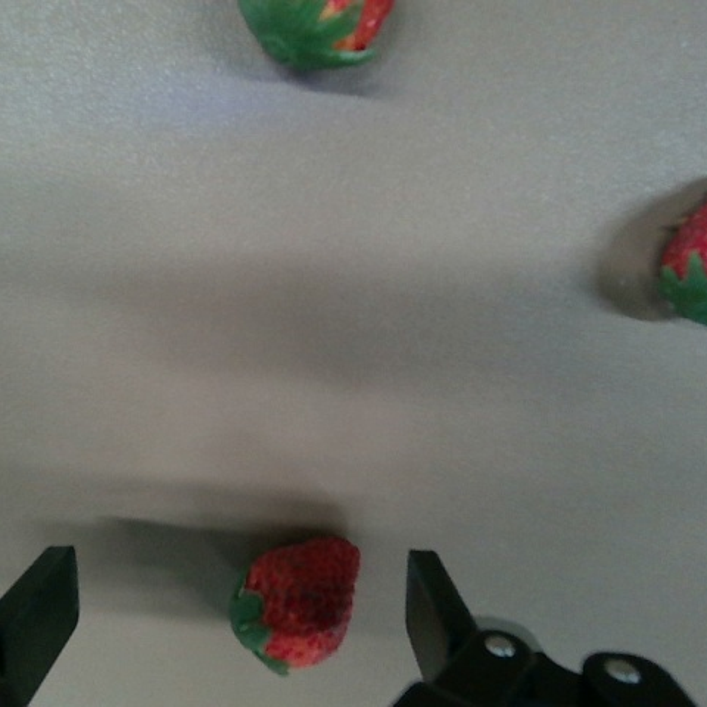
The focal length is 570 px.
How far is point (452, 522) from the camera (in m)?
0.164
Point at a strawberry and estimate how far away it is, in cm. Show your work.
Position in the image: (292, 603)
Edge pixels: (280, 674), (302, 544)
Size in the image = √((302 - 280)² + (674 - 544)²) = 132 px
Physical size ≈ 3.4 cm
Distance = focal length × physical size / size in the image = 570 × 3.4 / 132 = 14.7 cm
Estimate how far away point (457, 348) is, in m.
0.150
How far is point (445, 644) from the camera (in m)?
0.115
